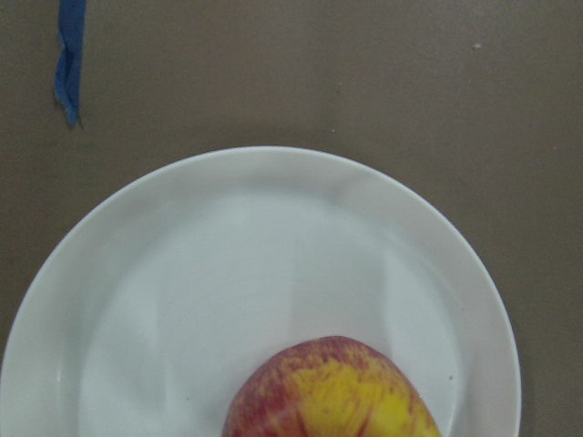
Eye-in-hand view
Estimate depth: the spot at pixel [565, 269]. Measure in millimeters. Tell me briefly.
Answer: Close to 177 mm.
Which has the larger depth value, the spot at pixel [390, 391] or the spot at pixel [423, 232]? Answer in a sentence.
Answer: The spot at pixel [423, 232] is further.
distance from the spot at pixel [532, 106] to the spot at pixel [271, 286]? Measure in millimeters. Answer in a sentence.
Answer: It's about 131 mm.
